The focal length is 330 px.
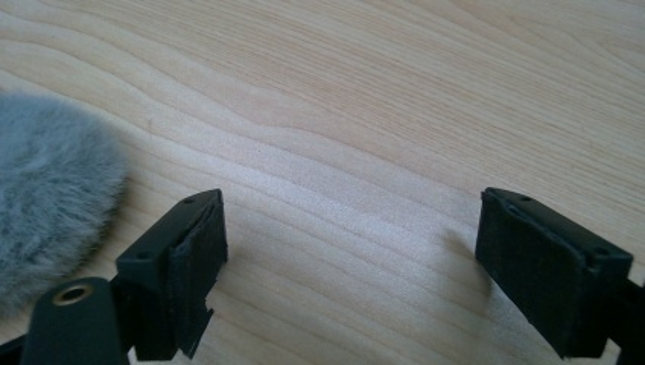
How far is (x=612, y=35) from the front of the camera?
0.16m

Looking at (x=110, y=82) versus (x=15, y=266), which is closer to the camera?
(x=15, y=266)

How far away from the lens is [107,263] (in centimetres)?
10.4

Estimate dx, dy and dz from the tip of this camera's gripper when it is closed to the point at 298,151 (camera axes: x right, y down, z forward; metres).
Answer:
(-0.017, -0.018, 0.012)

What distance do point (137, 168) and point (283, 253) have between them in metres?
0.06

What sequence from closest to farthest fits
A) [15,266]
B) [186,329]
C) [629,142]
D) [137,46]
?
[186,329] < [15,266] < [629,142] < [137,46]

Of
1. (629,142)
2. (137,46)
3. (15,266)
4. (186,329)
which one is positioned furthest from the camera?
(137,46)

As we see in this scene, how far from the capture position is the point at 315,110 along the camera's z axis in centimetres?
13.4

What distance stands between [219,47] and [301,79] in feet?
0.14

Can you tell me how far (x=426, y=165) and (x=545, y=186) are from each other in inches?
1.70

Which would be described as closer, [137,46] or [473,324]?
[473,324]

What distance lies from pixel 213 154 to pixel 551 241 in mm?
106

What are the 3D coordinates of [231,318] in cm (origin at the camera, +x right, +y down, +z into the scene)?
(-2.6, 4.0, 9.7)

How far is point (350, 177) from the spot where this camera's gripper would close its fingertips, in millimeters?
11

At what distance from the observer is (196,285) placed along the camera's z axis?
6.9 centimetres

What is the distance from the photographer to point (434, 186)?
0.388ft

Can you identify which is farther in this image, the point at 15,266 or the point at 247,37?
the point at 247,37

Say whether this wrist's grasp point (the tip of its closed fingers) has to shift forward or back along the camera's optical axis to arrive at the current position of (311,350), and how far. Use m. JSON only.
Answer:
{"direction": "back", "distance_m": 0.019}

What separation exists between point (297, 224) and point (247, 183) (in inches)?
0.95

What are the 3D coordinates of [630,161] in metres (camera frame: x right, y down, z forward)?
(0.117, -0.008, 0.124)

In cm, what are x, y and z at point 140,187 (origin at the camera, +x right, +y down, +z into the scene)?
(-6.4, 0.2, 11.7)

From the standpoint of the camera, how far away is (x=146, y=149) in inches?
4.89

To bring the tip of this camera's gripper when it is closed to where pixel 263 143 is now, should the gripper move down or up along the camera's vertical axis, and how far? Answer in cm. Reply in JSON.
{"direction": "up", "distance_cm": 2.1}

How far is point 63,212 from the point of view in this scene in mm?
97

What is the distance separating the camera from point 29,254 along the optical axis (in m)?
0.09

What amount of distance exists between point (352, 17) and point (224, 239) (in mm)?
125

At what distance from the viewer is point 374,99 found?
0.14m
